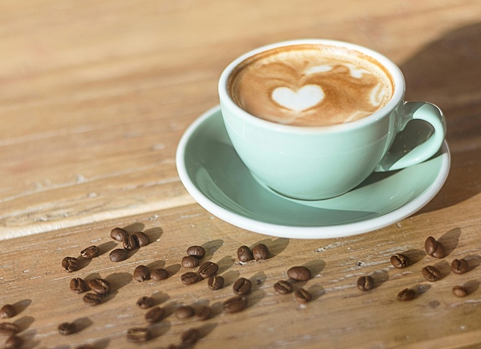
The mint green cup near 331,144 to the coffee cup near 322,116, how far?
2.4 cm
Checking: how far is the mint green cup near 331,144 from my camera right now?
46.3 cm
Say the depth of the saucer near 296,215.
49.8 cm
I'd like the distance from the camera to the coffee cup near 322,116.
48.1 cm
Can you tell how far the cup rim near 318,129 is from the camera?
46.0 cm
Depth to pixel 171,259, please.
49.5 cm
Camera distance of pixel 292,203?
51.0 cm
